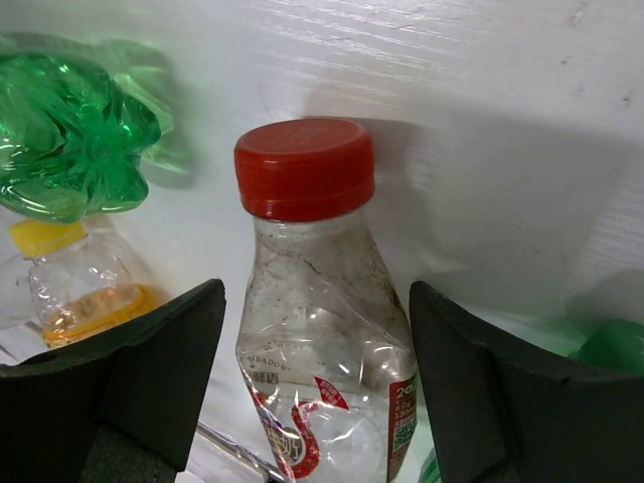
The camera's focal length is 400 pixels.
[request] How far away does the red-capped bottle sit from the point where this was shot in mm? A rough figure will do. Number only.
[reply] 99
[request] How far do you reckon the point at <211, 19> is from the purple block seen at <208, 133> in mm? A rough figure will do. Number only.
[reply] not in this picture
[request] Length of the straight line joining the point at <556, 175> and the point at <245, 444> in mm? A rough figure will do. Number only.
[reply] 308
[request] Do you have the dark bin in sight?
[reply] no
